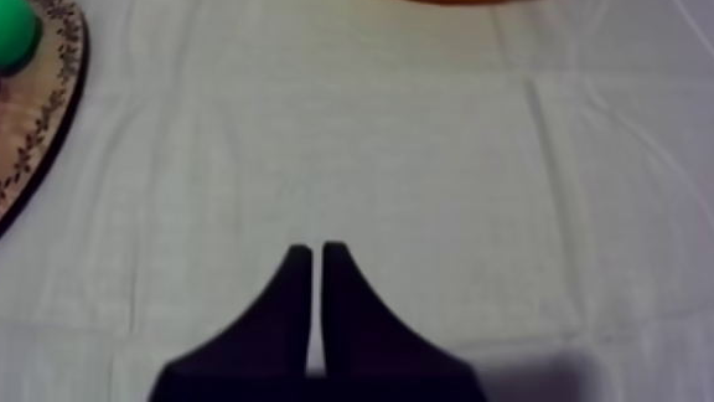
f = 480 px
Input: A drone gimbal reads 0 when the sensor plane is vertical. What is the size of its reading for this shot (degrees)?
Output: 66 degrees
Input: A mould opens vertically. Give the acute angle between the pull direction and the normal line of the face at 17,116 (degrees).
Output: 9 degrees
